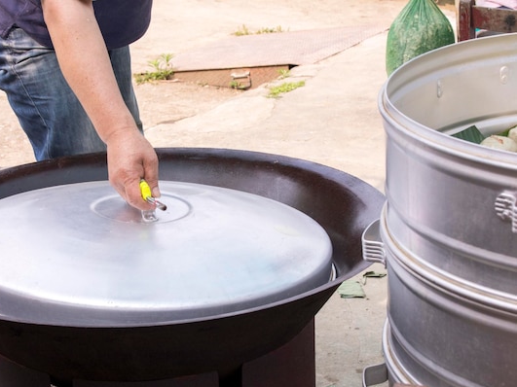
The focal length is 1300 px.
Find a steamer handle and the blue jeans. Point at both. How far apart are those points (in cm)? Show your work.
Steamer handle: pixel (373, 244), depth: about 217.8 cm
Blue jeans: pixel (49, 91), depth: about 283.5 cm
Gap in the image plane: about 70.2 cm
Depth gap = 283.5 - 217.8 = 65.7 cm
Total distance = sqrt(gap in the image plane^2 + depth gap^2) = sqrt(70.2^2 + 65.7^2) = 96.1 cm
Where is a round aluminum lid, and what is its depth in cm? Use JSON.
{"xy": [132, 257], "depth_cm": 222.7}
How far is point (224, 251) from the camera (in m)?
2.248
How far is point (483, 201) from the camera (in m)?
1.866
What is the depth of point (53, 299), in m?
2.147
